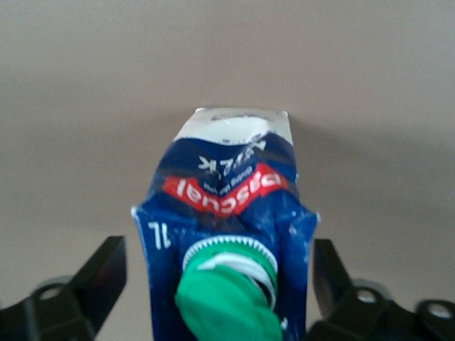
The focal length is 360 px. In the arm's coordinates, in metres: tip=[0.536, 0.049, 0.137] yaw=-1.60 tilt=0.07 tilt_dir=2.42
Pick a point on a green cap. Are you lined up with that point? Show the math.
Green cap: pixel (222, 303)
Going straight down, the gripper lands at: (239, 163)
Offset right in the image ~ 0.005 m (as if seen from straight overhead; perspective puts the point's pixel left of the landing spot)
Offset up in the image ~ 0.018 m (as if seen from straight overhead; perspective puts the point's pixel below the landing spot)
Image right, in the arm's axes = (cos(yaw), sin(yaw)) = (cos(-1.60), sin(-1.60)) = (-0.029, -1.000)
Image up, in the arm's axes = (-sin(yaw), cos(yaw)) = (1.000, -0.029)
Move = offset right * image right + offset up * image up = 0.005 * (-0.029, -1.000) + 0.018 * (1.000, -0.029) = (0.018, -0.006) m
New position = tip + move = (0.536, 0.049) + (0.018, -0.006) = (0.554, 0.043) m
Length of the move = sqrt(0.018**2 + (-0.006)**2) = 0.019 m
Lined up (within 0.02 m)? 0.019 < 0.02, so yes
